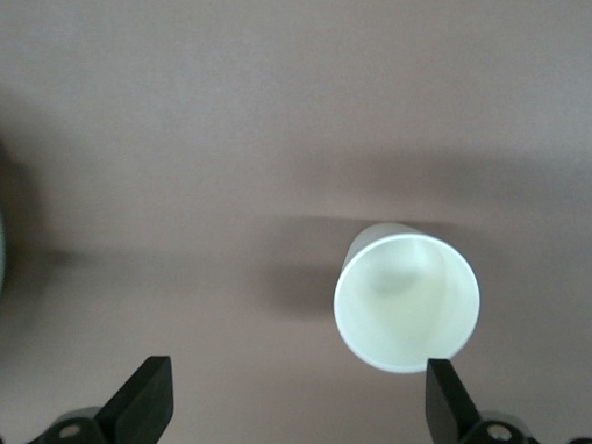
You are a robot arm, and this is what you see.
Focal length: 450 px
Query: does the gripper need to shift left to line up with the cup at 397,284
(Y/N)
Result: N
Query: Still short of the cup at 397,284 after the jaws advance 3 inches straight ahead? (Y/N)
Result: Y
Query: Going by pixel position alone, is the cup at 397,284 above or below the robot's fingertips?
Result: above
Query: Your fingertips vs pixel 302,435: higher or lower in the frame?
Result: higher
